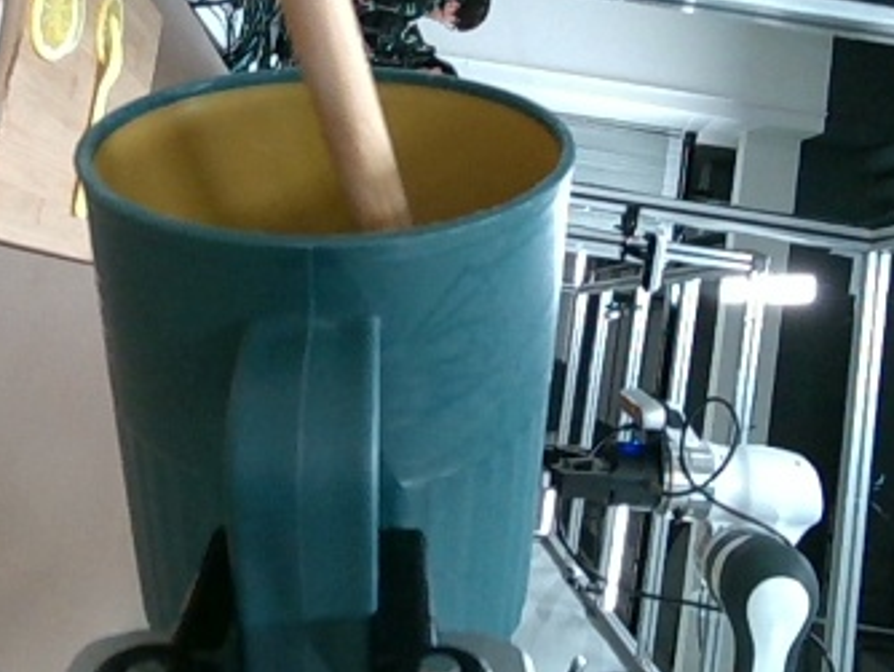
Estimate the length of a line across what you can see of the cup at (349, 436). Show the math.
Actual size ≈ 7.0 cm
Edge pixels: (123, 470), (544, 407)
Apparent size = √((544 − 123)² + (470 − 407)²) = 426 px
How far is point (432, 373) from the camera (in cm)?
14.8
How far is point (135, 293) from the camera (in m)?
0.151
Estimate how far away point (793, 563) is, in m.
1.051
